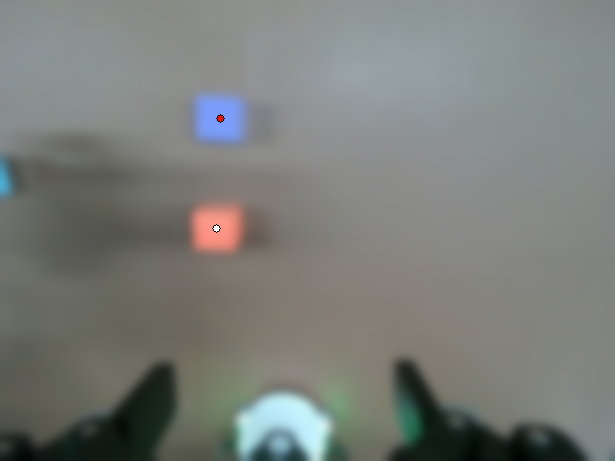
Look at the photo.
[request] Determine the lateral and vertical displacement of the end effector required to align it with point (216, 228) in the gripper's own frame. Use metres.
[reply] Left: 0.126 metres, then up: 0.019 metres.
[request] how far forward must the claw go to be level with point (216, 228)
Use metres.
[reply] About 0.406 metres.
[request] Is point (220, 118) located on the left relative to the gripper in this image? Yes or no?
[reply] Yes.
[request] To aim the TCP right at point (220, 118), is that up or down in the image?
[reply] Up.
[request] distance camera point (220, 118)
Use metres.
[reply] About 0.514 metres.
